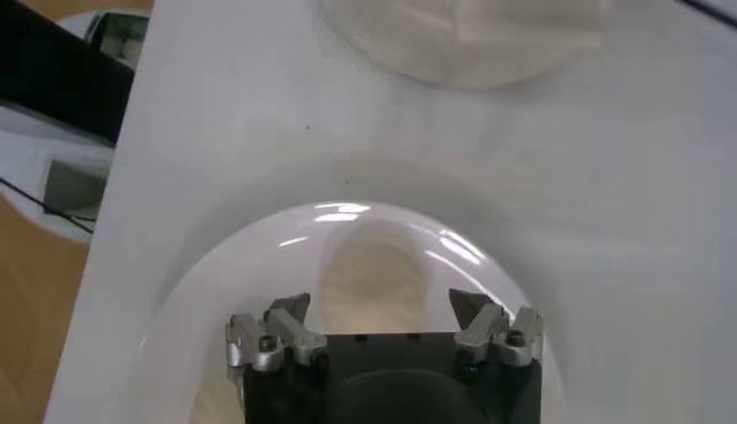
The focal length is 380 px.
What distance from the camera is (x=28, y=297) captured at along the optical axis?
3.347 ft

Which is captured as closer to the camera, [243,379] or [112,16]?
[243,379]

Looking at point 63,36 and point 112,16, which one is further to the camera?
point 112,16

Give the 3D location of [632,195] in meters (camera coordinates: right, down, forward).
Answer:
(0.230, -0.021, 0.330)

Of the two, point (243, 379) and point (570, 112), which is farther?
point (570, 112)

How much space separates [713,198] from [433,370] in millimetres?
348

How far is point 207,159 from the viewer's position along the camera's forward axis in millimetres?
324

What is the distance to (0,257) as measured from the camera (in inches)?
40.70

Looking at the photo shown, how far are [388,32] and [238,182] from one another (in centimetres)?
19.1

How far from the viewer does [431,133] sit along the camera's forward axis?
1.098 feet

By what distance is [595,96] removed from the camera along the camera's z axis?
1.137ft

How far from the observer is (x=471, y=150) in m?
0.333

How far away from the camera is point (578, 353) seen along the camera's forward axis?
304 mm

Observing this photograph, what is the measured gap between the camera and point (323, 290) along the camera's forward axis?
0.299 metres

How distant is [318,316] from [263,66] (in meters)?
0.225

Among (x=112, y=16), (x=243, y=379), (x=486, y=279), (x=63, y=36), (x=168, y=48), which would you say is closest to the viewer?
(x=243, y=379)

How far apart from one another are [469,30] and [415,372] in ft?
1.045

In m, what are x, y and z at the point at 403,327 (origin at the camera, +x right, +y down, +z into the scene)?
(0.026, 0.086, 0.299)

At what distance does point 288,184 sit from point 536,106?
233mm

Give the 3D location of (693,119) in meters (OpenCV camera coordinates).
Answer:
(0.297, -0.091, 0.345)

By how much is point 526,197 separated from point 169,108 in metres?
0.321

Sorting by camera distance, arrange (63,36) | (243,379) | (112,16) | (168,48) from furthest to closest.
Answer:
(112,16)
(63,36)
(168,48)
(243,379)

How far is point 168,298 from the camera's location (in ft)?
0.900
